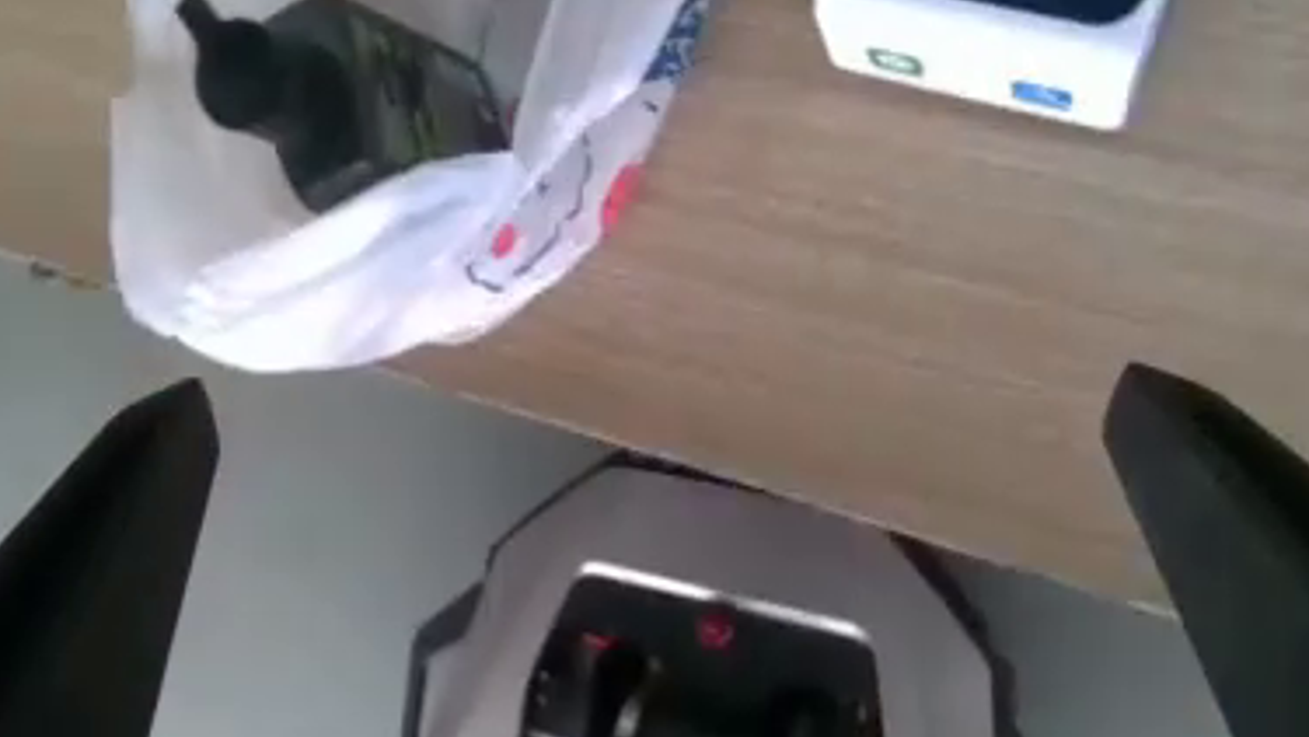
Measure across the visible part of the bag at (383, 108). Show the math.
Real size ≈ 20.3 cm
Endpoints: (116, 108), (668, 108)
Apparent size = 668 - 116 = 552 px
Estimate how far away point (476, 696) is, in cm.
101.2
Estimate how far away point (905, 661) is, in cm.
87.7
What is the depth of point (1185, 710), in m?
1.040
